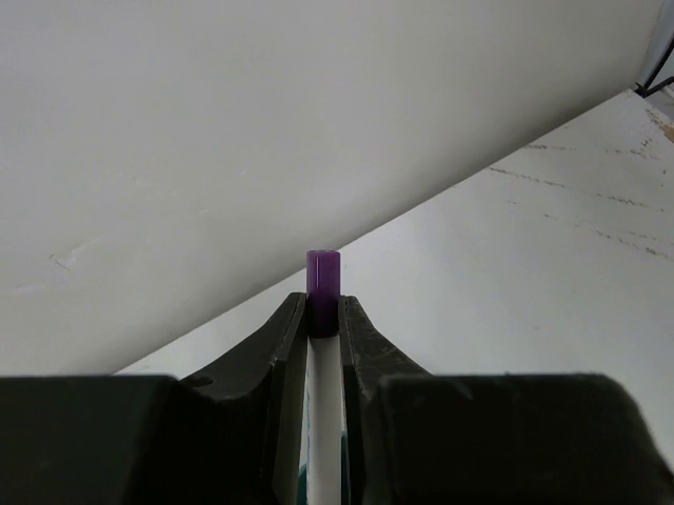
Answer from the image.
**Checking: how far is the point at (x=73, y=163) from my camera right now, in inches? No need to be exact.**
8 inches

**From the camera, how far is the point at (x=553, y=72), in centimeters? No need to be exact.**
31 centimeters

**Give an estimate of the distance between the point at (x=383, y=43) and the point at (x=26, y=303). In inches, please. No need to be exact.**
11 inches

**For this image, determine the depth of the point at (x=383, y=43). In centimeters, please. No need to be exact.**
24 centimeters

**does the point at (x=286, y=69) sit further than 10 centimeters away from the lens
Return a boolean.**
true

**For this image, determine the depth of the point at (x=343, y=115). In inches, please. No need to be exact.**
10 inches

